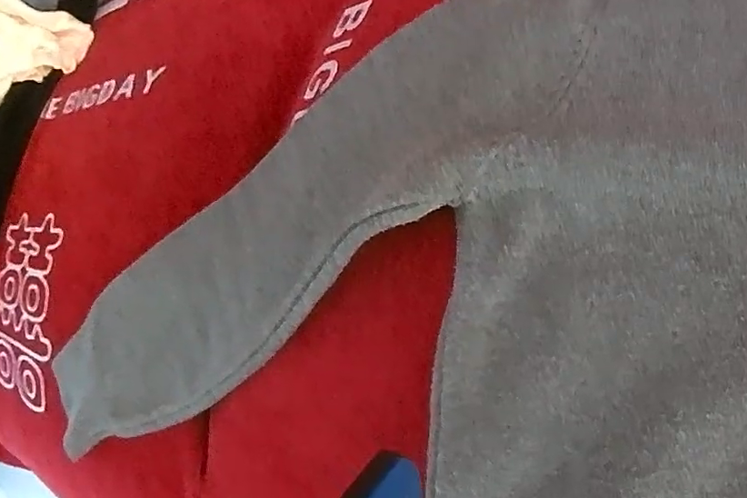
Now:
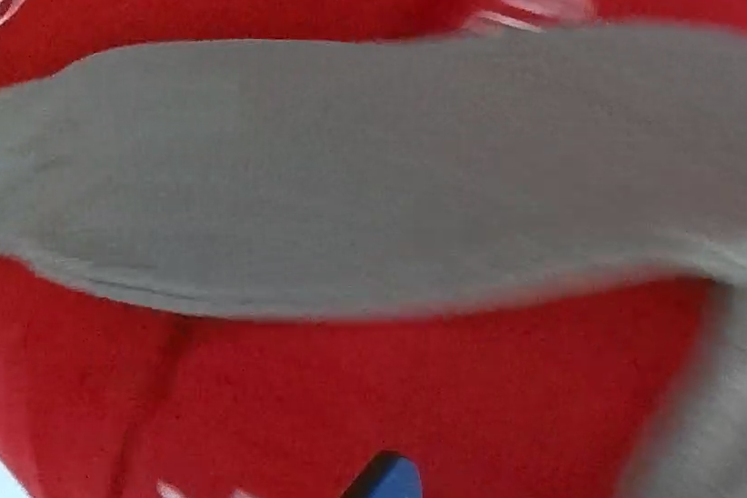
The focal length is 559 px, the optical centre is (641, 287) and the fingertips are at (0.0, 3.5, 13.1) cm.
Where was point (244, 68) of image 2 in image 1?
[172, 253]
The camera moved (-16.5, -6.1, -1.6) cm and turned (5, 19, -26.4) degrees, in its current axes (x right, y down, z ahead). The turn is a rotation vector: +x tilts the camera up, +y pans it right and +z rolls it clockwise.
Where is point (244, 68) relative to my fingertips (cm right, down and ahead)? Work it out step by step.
Match in image 1: (172, 253)
Lens distortion: too large to triangulate
Depth ≈ 17.9 cm
Right of the camera ≈ -16.9 cm
Down from the camera ≈ -9.3 cm
From the fingertips = (right, down, depth) - fingertips = (-16.9, -9.3, 17.9) - (0.0, 3.5, 13.1) = (-16.9, -12.8, 4.8) cm
Between the fingers? no
